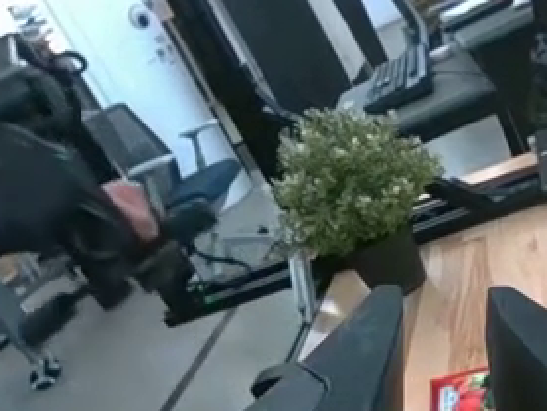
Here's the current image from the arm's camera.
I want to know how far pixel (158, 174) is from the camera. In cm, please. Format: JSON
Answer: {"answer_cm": 327.6}
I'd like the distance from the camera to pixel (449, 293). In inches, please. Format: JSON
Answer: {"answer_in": 25.3}
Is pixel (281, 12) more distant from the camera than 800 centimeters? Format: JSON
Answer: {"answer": false}
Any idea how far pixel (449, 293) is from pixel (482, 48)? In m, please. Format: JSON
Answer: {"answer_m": 0.521}
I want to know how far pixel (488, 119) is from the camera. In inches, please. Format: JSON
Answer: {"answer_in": 41.6}
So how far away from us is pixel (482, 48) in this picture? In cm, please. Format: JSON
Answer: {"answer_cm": 99.9}
